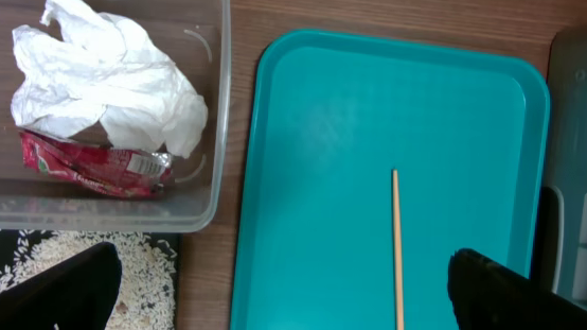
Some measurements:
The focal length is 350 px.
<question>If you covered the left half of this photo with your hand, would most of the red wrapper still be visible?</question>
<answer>No.</answer>
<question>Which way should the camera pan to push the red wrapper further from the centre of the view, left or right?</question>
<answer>Right.</answer>
